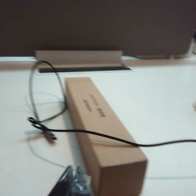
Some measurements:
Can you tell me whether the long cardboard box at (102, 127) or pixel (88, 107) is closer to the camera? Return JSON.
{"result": "long cardboard box at (102, 127)"}
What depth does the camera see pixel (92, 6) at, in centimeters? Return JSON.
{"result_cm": 71.8}
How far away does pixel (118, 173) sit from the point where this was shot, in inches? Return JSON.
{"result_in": 9.3}
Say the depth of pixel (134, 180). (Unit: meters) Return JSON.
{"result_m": 0.249}
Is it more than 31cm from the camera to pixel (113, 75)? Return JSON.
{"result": true}
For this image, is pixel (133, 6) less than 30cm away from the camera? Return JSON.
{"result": false}
